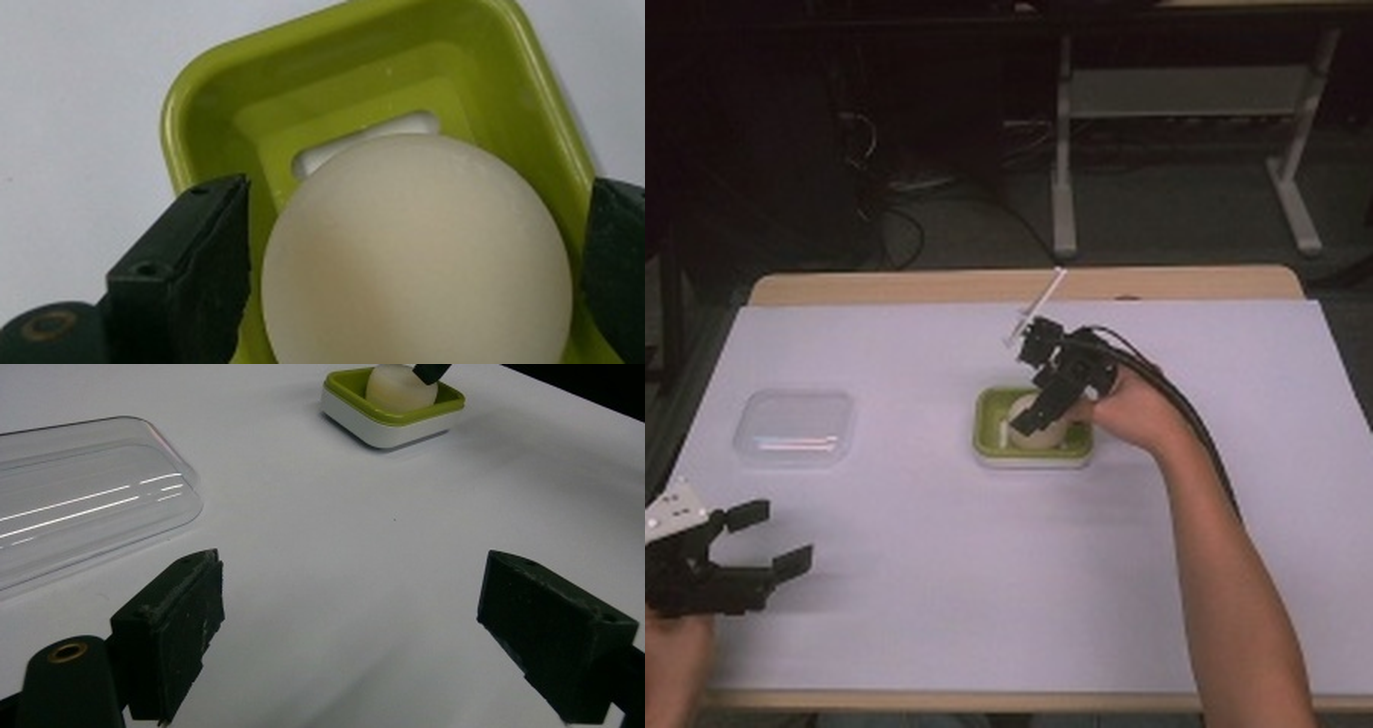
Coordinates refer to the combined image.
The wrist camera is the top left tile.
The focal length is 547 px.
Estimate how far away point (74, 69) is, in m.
0.17
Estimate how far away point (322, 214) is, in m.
0.11
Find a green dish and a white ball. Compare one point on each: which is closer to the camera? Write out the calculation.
Green dish: at (209, 106), depth ≈ 13.4 cm
White ball: at (415, 307), depth ≈ 10.4 cm
Depths: 10.4 < 13.4
Closer: white ball
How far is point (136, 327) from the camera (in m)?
0.07
